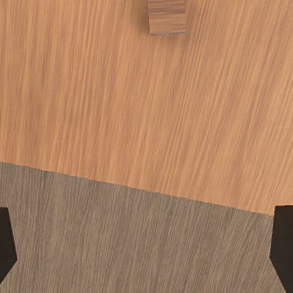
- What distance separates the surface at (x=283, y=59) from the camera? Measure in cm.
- 33.0 cm.
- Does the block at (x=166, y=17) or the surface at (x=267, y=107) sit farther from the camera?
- The surface at (x=267, y=107).
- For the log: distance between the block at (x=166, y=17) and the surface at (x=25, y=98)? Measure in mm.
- 180 mm.
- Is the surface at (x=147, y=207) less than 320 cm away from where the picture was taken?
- Yes.
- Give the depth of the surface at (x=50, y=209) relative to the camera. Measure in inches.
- 52.2 in.
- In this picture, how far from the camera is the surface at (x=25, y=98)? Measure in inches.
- 14.2 in.
